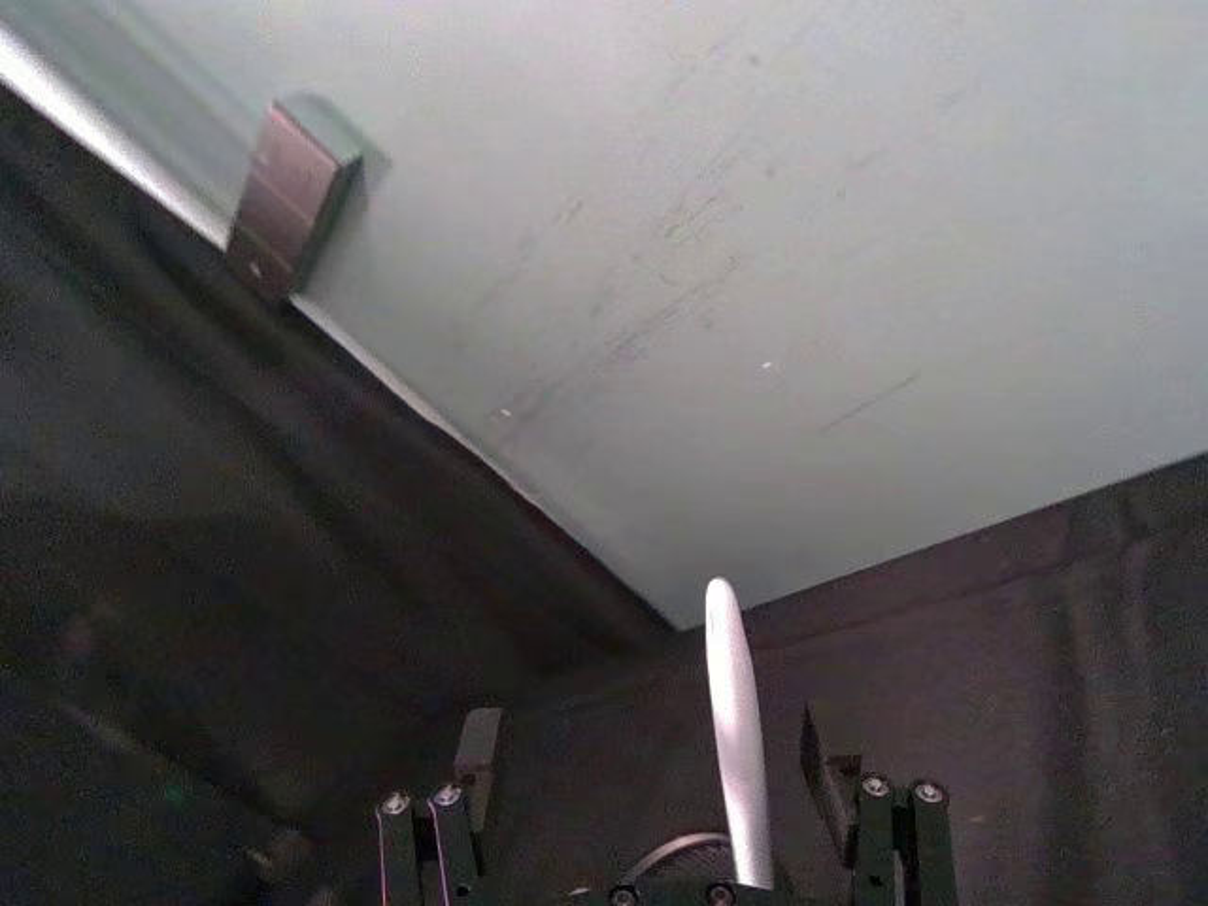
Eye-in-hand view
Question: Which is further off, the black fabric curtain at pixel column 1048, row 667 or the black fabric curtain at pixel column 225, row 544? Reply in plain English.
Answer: Of the pair the black fabric curtain at pixel column 1048, row 667 and the black fabric curtain at pixel column 225, row 544, the one farther out is the black fabric curtain at pixel column 225, row 544.

